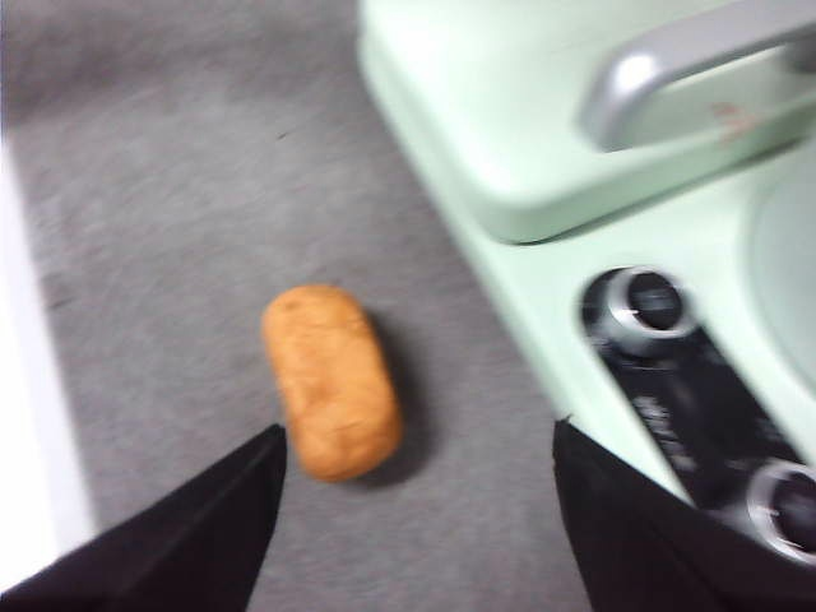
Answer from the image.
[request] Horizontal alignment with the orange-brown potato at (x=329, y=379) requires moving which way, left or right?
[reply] left
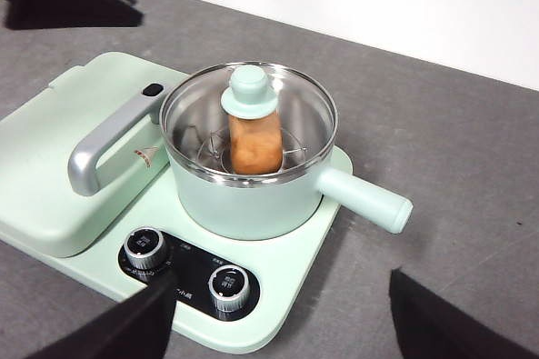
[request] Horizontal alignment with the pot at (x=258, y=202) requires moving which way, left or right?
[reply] left
